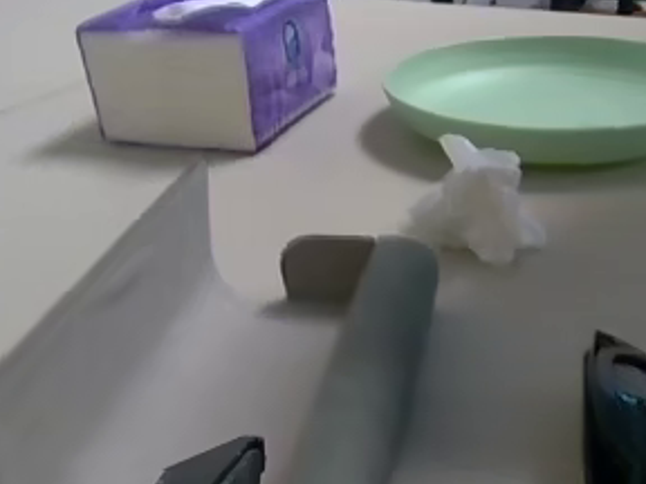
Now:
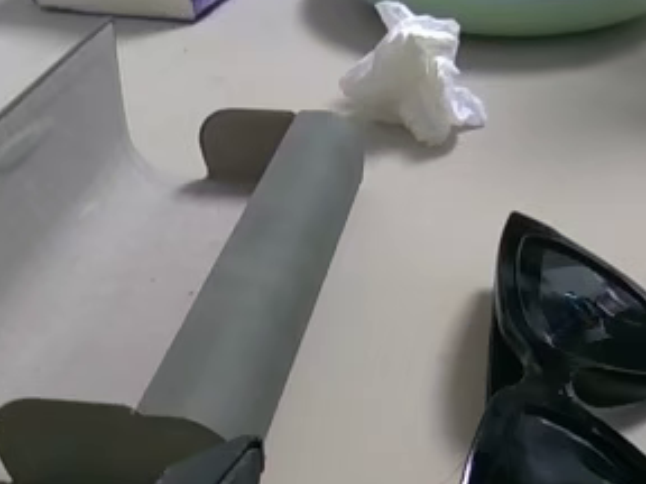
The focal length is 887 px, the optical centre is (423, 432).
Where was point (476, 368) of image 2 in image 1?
[572, 481]
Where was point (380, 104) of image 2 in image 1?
[447, 229]
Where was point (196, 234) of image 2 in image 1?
[286, 352]
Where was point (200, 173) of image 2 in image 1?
[279, 294]
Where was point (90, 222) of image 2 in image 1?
[182, 342]
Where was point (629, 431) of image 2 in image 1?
out of view
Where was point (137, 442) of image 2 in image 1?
out of view
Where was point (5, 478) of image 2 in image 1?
out of view
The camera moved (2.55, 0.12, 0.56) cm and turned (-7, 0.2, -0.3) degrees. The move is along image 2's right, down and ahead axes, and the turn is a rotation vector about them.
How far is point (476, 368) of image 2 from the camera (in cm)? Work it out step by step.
In image 1: (572, 481)
Lens distortion: small
With the camera's turn undone = (572, 481) rotated by (7, -0.2, 0.3) degrees = (569, 373)
Parallax in x = 569 - 476 = 93 px
Pixels from centre = 569 - 423 = 146 px
Depth = (focal length · move right - pixels from centre · move ahead) / parallax = (887 · 2.55 - 146 · 0.56) / 93 = (2261.85 - 81.76) / 93 = 2180.09 / 93 = 23.4 cm
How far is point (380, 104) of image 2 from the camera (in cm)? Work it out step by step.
In image 1: (447, 229)
Lens distortion: small
With the camera's turn undone = (447, 229) rotated by (7, -0.2, 0.3) degrees = (446, 111)
Parallax in x = 446 - 380 = 66 px
Pixels from centre = 446 - 423 = 23 px
Depth = (focal length · move right - pixels from centre · move ahead) / parallax = (887 · 2.55 - 23 · 0.56) / 66 = (2261.85 - 12.88) / 66 = 2248.97 / 66 = 34.1 cm
